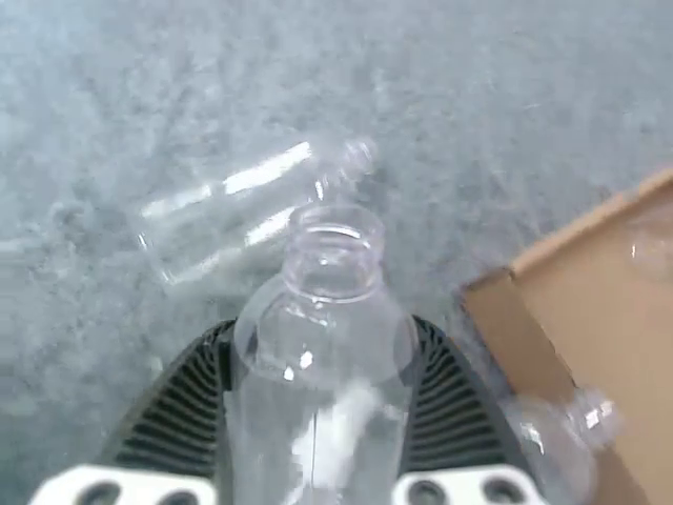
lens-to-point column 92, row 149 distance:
0.223 m
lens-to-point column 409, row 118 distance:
0.256 m
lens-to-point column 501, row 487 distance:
0.077 m
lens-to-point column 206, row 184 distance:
0.228 m
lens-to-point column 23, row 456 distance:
0.187 m
